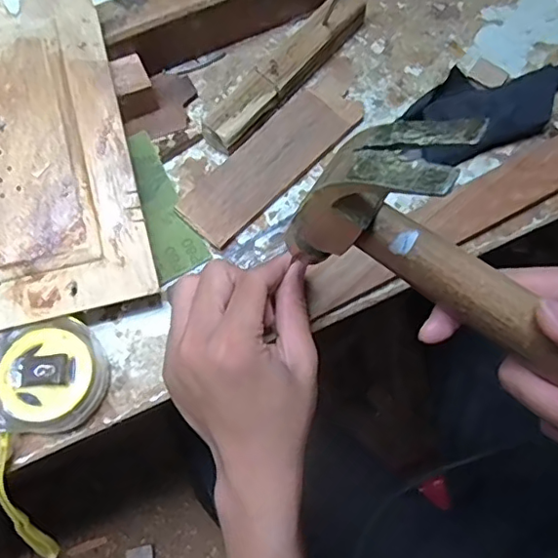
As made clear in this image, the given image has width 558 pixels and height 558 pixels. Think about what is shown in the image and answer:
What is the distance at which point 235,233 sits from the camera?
383 mm

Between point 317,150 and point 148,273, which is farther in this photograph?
point 317,150

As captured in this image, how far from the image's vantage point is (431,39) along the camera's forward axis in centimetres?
44.3

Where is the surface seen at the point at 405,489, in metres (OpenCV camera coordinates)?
(0.122, 0.204, 0.533)

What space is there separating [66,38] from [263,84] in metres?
0.133

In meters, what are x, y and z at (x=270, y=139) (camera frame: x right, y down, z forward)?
(-0.006, -0.099, 0.406)

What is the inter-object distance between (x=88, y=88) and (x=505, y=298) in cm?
28.9

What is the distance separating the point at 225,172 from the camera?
395 mm

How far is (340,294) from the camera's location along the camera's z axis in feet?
1.185

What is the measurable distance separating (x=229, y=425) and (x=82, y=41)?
26.7 centimetres

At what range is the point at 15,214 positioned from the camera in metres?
0.343

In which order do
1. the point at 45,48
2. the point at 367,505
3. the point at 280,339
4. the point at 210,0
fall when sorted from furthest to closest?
the point at 367,505, the point at 210,0, the point at 45,48, the point at 280,339

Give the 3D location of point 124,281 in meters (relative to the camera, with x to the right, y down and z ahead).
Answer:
(-0.095, 0.002, 0.343)

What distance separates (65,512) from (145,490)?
0.143m

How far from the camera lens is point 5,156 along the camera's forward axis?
351 mm

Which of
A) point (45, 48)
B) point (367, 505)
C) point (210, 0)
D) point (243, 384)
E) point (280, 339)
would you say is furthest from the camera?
point (367, 505)

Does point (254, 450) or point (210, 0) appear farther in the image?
point (210, 0)

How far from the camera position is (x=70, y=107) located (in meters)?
0.362

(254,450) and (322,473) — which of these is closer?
(254,450)

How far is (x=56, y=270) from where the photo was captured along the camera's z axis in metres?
0.341

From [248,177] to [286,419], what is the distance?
17.2 centimetres

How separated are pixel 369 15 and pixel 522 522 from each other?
1.445 ft

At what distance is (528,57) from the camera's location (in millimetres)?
434
